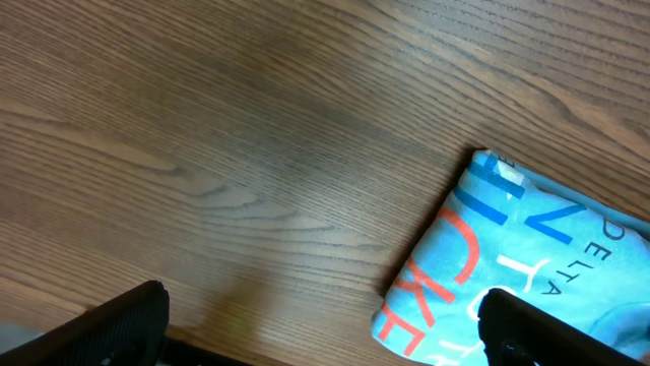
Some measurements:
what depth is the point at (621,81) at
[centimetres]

About 21.3 centimetres.

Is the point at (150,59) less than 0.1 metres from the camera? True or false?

false

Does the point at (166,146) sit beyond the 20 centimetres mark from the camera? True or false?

true

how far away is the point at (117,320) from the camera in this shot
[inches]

Looks like 2.9 inches.

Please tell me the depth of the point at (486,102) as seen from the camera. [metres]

Somewhere near 0.224 metres.

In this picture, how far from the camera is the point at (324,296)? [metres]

It's 0.310 metres away.

